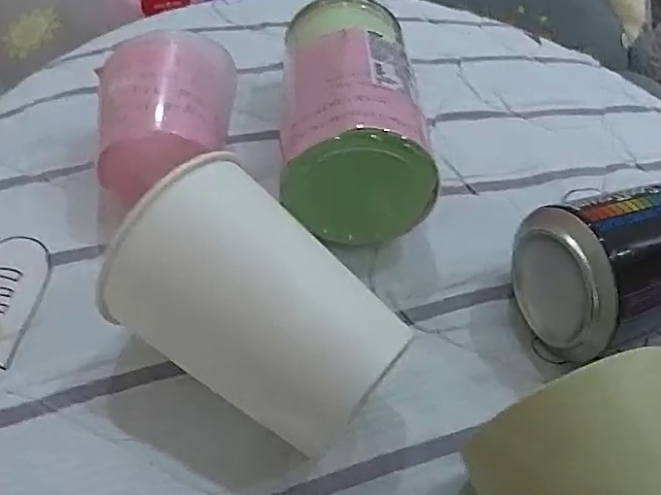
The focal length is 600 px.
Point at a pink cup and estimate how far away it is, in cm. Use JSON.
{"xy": [163, 110], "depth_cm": 22.5}
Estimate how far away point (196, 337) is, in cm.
17.6
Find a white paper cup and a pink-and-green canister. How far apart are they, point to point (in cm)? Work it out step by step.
White paper cup: pixel (242, 317), depth ≈ 17.1 cm
Pink-and-green canister: pixel (356, 121), depth ≈ 21.8 cm
Gap across the image ≈ 8.4 cm
Depth gap = 21.8 − 17.1 = 4.7 cm
Total distance = √(gap across the image² + depth gap²) = √(8.4² + 4.7²) = 9.6 cm
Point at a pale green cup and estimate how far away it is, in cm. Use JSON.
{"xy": [598, 439], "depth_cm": 14.5}
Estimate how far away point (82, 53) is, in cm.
33.9
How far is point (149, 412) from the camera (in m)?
0.20
